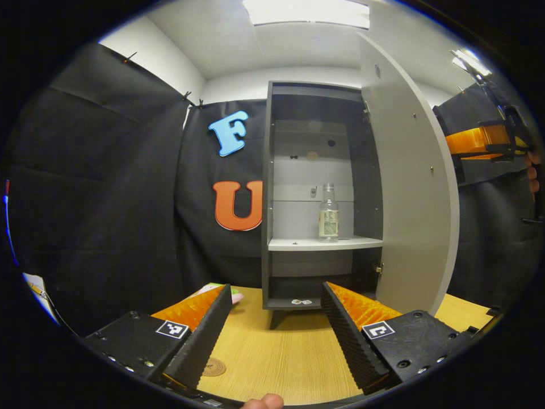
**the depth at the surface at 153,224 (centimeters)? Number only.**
79.7

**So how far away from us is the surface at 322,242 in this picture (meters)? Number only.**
0.497

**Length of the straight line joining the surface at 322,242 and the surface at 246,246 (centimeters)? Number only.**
51.9

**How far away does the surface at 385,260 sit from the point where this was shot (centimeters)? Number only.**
41.3

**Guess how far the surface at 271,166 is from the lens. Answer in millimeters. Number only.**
550

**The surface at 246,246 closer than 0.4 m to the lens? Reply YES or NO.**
NO

